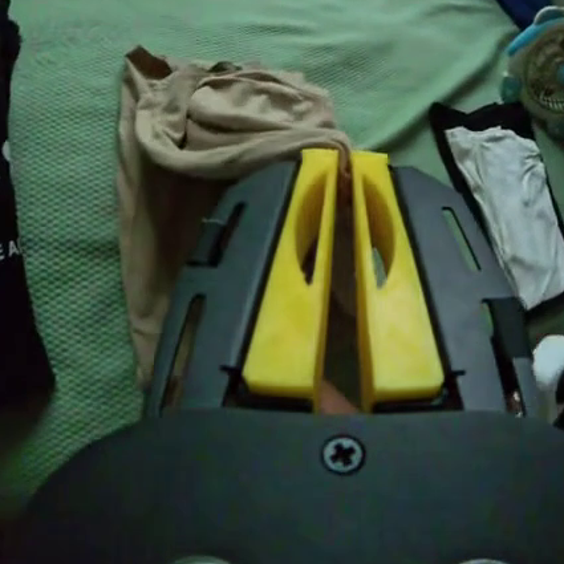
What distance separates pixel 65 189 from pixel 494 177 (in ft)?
2.25

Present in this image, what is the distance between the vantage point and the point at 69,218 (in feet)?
1.25

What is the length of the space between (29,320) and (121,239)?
5.04 inches

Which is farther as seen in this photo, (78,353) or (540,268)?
(540,268)

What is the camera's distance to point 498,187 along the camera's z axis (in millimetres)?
597

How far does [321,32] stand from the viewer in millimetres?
602

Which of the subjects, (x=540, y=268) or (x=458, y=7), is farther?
(x=458, y=7)

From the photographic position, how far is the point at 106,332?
38.0 centimetres

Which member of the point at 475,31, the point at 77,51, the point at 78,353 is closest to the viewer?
the point at 78,353

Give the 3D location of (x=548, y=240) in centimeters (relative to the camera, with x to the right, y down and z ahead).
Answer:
(53.1, -5.4, 62.8)

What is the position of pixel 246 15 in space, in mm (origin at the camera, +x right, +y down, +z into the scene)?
(-82, -463, 551)

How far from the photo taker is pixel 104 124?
0.41 meters

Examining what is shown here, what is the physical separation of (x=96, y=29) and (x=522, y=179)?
0.82 m

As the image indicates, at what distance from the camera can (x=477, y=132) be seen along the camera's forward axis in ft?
2.08

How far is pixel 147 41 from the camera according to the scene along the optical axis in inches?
18.21

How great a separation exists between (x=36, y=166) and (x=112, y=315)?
0.19 meters

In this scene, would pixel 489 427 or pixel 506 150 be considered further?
pixel 506 150

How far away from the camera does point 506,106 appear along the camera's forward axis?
0.69 meters

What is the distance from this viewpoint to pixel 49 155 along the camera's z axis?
38.1 centimetres

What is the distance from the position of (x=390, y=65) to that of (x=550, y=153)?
0.52 meters

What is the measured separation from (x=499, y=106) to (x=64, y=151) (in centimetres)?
85.0

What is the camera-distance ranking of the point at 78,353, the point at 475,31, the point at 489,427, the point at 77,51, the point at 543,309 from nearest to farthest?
the point at 489,427 → the point at 78,353 → the point at 77,51 → the point at 543,309 → the point at 475,31

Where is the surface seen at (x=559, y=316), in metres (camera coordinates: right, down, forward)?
(0.537, 0.102, 0.620)
